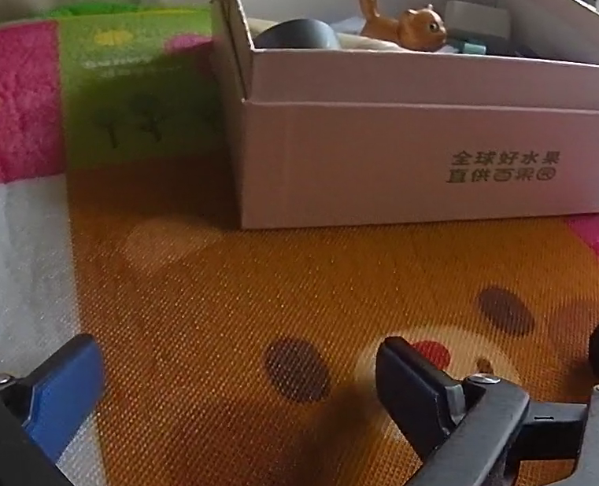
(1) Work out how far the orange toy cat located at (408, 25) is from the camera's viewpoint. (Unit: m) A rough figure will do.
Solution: Roughly 0.30m.
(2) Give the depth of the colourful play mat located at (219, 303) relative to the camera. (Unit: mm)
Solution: It's about 186mm away.
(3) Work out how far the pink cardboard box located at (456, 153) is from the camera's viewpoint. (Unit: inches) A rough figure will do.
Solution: The depth is 8in.
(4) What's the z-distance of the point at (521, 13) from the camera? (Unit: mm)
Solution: 341mm or so.
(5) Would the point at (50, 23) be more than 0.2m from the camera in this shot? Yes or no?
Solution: Yes
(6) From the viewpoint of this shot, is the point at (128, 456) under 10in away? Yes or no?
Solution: Yes
